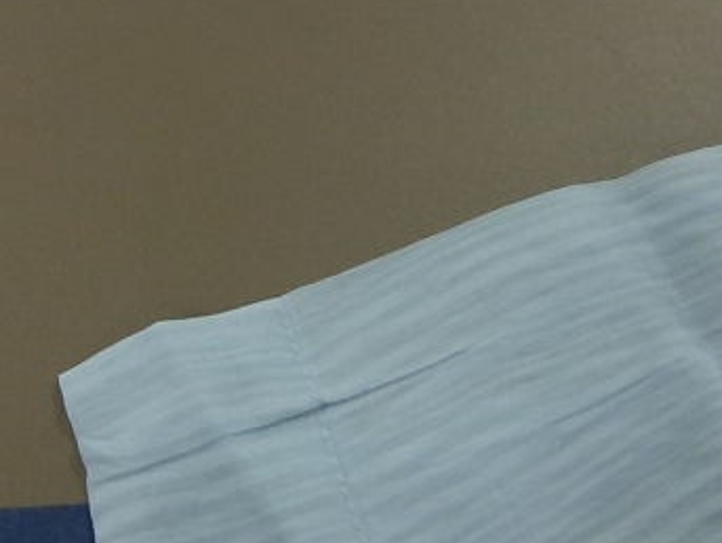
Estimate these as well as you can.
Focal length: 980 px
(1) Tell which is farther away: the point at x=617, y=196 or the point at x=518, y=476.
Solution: the point at x=617, y=196
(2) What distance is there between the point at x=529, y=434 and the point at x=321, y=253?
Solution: 59 millimetres
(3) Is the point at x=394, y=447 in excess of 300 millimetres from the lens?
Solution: no
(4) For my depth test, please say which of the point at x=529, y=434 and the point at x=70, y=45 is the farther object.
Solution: the point at x=70, y=45
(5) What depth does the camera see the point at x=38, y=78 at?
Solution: 228 millimetres
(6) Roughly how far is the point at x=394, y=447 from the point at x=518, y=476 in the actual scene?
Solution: 25 millimetres
